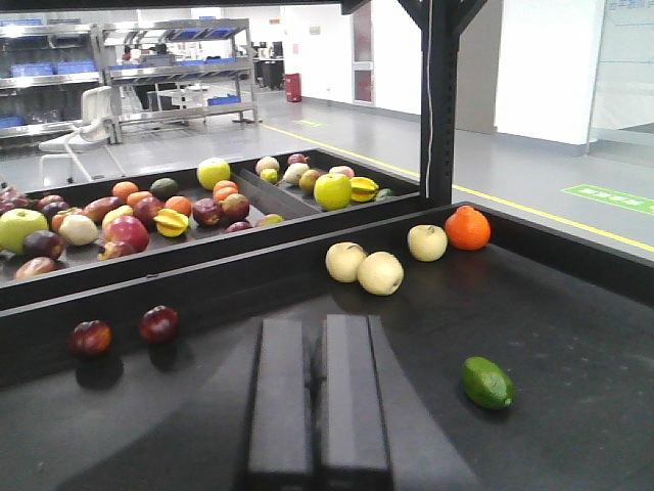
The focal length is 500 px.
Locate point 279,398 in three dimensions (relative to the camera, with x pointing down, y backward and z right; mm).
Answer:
(31, -90, -6)

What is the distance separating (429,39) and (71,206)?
1.136m

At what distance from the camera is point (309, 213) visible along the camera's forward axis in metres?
1.306

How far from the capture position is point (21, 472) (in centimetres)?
59.0

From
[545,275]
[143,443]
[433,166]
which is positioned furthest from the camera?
[433,166]

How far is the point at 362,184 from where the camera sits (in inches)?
57.27

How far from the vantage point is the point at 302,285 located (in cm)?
100.6

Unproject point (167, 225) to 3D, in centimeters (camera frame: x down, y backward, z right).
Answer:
(0.8, -127.3, -37.2)

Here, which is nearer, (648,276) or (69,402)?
(69,402)

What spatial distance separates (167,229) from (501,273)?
0.796 m

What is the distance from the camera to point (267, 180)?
1.688 metres

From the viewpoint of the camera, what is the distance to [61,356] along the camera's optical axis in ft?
2.674

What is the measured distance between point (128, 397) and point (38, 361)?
20.2 cm

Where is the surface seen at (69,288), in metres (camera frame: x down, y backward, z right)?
(0.124, -0.952, -0.458)

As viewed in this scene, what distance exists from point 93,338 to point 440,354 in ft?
1.738

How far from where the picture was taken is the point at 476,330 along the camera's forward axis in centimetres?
80.9

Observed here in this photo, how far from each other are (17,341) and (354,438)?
908 mm

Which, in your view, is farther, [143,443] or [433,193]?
[433,193]

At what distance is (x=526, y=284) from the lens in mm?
948

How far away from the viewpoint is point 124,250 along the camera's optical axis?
1064 mm

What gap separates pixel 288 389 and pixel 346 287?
0.899 metres

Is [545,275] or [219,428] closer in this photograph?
[219,428]

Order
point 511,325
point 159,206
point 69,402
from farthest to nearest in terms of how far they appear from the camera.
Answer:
point 159,206 → point 511,325 → point 69,402
